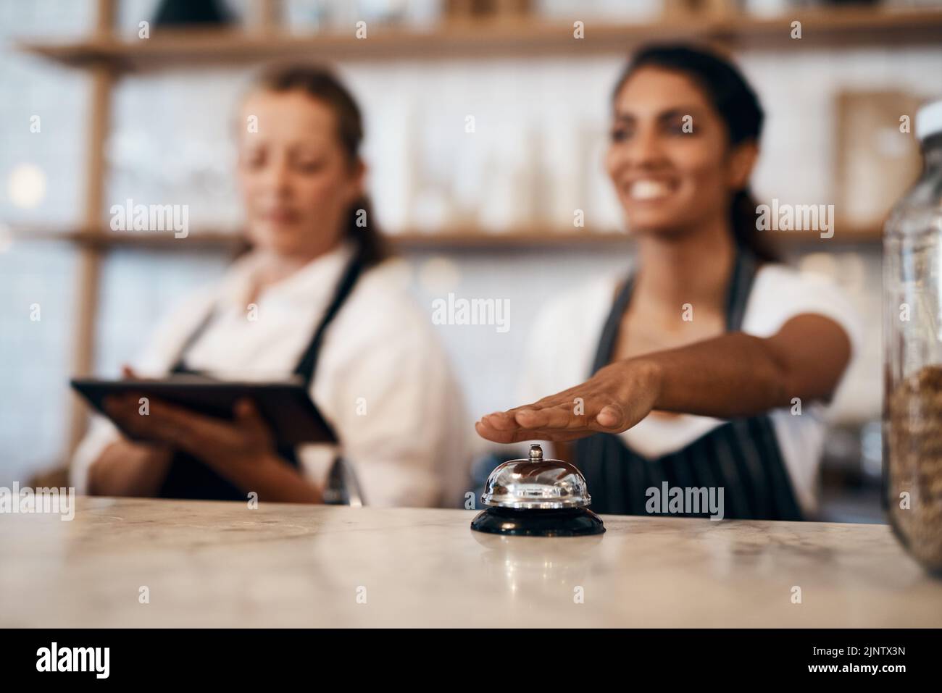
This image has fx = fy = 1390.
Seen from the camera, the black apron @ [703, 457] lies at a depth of 160.6 cm.
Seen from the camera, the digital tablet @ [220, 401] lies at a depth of 151.9 cm.
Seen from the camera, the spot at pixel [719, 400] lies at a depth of 127.9 cm.
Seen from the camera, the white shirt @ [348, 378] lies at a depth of 177.1 cm.
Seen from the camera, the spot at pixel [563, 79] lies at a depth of 241.5 cm.
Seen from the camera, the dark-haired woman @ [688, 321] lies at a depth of 174.8 cm.
